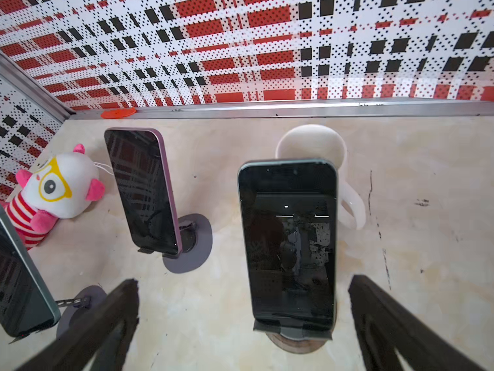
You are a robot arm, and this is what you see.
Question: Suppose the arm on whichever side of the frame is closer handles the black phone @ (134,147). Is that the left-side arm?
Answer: yes

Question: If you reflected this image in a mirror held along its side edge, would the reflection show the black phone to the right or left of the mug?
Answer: right

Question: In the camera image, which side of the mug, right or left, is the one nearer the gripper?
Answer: left

